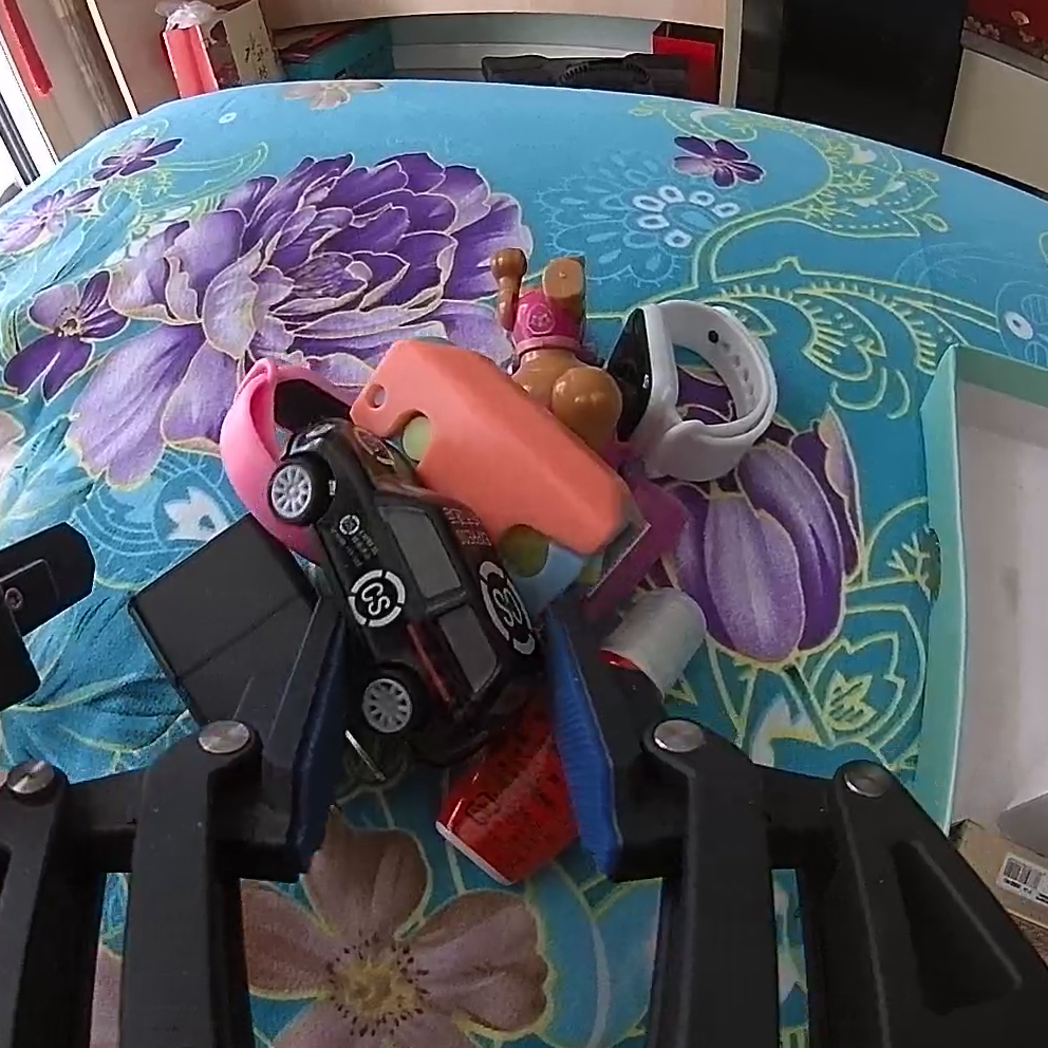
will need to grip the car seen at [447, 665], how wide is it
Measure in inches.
~1.2 inches.
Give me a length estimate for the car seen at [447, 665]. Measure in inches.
~2.7 inches.
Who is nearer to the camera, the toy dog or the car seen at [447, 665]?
The car.
